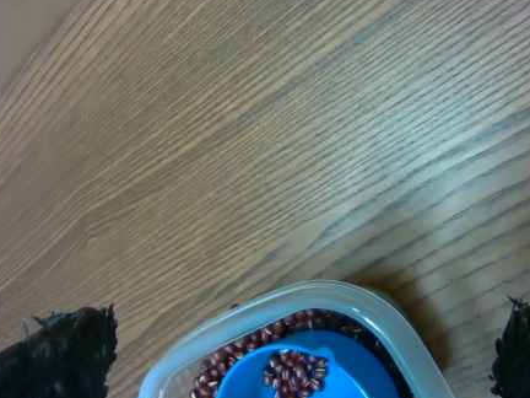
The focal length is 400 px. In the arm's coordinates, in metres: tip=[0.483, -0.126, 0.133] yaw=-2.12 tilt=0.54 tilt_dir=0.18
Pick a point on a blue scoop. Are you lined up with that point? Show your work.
Blue scoop: pixel (360, 386)
Going straight down, the gripper lands at: (405, 239)
Gap right in the image ≈ -0.008 m
Gap up in the image ≈ -0.053 m
Image right, in the arm's axes = (cos(yaw), sin(yaw)) = (cos(-2.12), sin(-2.12)) = (-0.522, -0.853)
Image up, in the arm's axes = (-sin(yaw), cos(yaw)) = (0.853, -0.522)
Move = gap right · image right + gap up · image up = -0.008 · (-0.522, -0.853) + (-0.053) · (0.853, -0.522) = (-0.041, 0.034) m
Goal = tip + move = (0.483, -0.126) + (-0.041, 0.034) = (0.442, -0.092) m
Distance to move = √((-0.041)² + 0.034²) = 0.053 m
Lined up (within 0.02 m)? 0.053 ≥ 0.02, so no
